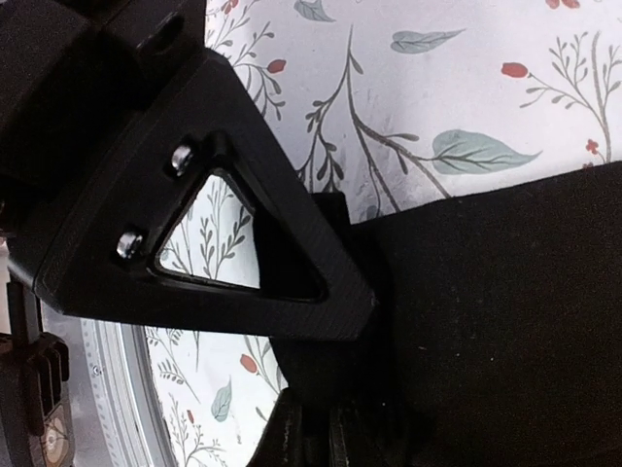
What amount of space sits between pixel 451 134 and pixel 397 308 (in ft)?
0.18

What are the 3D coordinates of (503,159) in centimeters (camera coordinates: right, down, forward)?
(5.4, -2.0, 8.1)

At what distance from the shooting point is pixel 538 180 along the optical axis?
74mm

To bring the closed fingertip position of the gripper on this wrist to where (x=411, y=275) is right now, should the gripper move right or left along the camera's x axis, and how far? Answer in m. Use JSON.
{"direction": "right", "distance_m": 0.027}

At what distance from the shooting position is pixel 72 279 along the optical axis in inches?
2.01

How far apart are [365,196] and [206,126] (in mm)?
59

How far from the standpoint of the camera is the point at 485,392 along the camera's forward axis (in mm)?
74

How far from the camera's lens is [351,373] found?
0.297 feet

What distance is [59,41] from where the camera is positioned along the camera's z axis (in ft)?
0.11

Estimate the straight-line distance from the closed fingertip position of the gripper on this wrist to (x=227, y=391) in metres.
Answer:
0.07

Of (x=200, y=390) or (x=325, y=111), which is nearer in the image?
(x=325, y=111)

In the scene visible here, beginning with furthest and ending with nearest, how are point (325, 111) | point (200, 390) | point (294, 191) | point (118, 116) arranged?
point (200, 390), point (325, 111), point (294, 191), point (118, 116)

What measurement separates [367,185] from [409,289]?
37 mm

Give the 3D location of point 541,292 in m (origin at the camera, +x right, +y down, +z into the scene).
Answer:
(0.056, 0.015, 0.067)

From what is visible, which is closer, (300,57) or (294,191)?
(294,191)

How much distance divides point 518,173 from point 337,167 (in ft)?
0.20

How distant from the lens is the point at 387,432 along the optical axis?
8.5 cm

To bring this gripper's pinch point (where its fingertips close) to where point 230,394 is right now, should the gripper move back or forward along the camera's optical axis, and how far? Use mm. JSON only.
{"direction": "forward", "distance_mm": 47}

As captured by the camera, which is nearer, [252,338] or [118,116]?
[118,116]

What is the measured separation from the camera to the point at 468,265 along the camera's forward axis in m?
0.08

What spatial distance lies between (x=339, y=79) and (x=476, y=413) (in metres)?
0.12

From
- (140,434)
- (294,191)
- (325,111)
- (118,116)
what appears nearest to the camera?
(118,116)

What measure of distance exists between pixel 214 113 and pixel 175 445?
0.686ft

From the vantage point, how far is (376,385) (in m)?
0.09

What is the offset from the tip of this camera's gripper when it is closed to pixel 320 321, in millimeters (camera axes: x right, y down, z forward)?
(1, -29, -10)

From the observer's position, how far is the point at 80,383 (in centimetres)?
31.1

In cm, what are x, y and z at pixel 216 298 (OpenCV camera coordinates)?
(-2.1, 1.5, 6.9)
